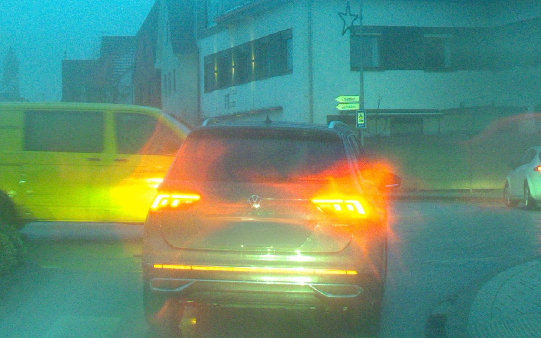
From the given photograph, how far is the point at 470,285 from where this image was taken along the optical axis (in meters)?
13.8

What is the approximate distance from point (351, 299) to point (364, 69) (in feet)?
131

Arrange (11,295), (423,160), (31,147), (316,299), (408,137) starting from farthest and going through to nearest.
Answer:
1. (408,137)
2. (423,160)
3. (31,147)
4. (11,295)
5. (316,299)

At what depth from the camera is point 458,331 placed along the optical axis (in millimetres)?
10392

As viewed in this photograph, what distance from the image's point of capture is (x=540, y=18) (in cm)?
4689

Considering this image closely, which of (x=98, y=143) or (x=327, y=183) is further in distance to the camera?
(x=98, y=143)

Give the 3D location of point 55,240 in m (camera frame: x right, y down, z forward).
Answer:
(-3.00, 0.98, 17.66)

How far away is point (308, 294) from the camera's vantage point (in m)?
8.81

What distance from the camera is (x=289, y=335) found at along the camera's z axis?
29.2 feet

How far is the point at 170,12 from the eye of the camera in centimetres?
7193

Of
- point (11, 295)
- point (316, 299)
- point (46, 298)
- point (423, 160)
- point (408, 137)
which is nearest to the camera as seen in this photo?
point (316, 299)

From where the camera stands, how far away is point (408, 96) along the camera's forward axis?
48.8 metres

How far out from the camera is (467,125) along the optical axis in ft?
162

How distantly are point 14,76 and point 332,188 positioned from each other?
31.8 ft

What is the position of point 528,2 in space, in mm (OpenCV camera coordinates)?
(9706, -6223, 47806)

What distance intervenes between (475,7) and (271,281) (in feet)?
139

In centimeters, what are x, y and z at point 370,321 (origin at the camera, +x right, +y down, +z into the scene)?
(70, 106, 889)

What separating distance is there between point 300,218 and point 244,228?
40 centimetres

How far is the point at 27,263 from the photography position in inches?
489

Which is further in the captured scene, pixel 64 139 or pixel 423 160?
pixel 423 160

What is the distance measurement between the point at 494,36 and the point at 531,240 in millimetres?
32197

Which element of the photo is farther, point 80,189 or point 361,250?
point 80,189

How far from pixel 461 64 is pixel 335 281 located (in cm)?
4172
